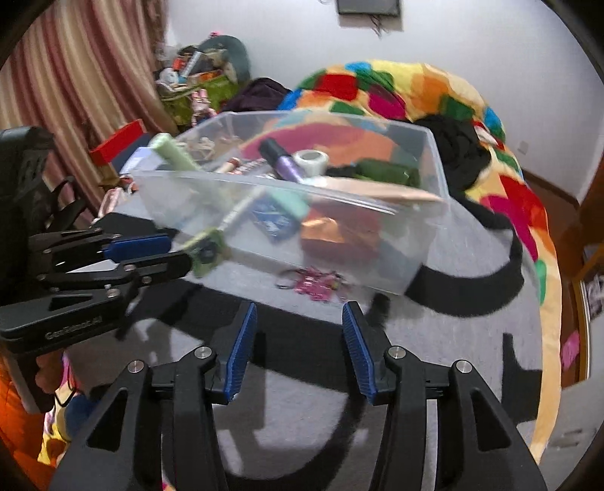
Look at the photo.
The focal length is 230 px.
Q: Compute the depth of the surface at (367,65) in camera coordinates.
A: 62.5 centimeters
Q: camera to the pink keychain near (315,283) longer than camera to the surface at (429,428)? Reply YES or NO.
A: YES
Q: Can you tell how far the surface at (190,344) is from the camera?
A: 13.5 centimeters
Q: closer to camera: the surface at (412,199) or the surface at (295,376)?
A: the surface at (412,199)
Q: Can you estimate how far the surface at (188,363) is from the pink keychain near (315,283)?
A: 10.5 centimeters
